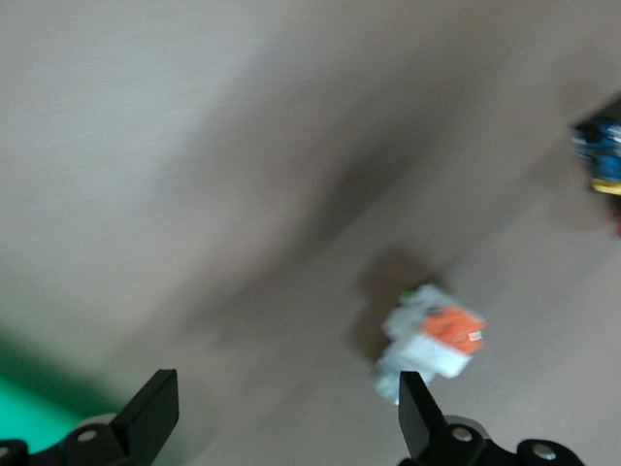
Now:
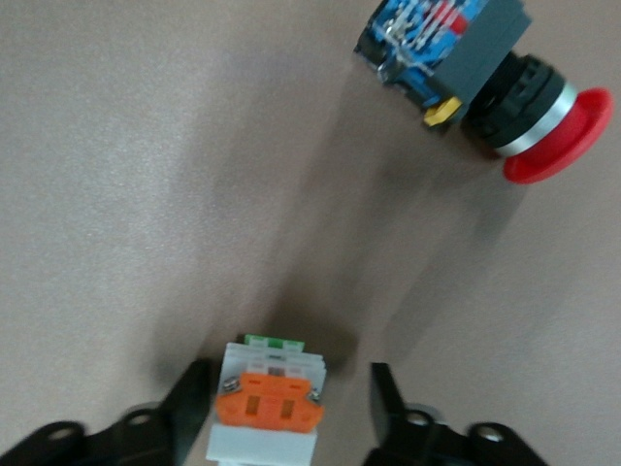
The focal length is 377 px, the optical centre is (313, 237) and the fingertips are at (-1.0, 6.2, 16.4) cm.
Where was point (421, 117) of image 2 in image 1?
[589, 181]
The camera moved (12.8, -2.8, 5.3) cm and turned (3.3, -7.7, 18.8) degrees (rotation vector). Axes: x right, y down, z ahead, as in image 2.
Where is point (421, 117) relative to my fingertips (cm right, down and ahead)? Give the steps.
In image 1: (589, 181)
Lens distortion: small
With the camera's turn undone = (589, 181) rotated by (-3.3, 7.7, -18.8) degrees = (636, 95)
Parallax in x = 636 - 421 = 215 px
Pixels from centre = 636 - 313 = 323 px
Depth = (focal length · move right - pixels from centre · move ahead) / parallax = (377 · 12.8 - 323 · 5.3) / 215 = (4825.6 - 1711.9) / 215 = 3113.7 / 215 = 14.5 cm
Right of the camera = (x - centre x) · depth / focal length = (421 - 313) · 14.5 / 377 = 4.2 cm
Down from the camera = (y - centre y) · depth / focal length = (117 - 237) · 14.5 / 377 = -4.6 cm
From the fingertips = (right, down, depth) - fingertips = (4.2, -4.6, 14.5) - (-1.0, 6.2, 16.4) = (5.2, -10.8, -1.9) cm
Between the fingers? no
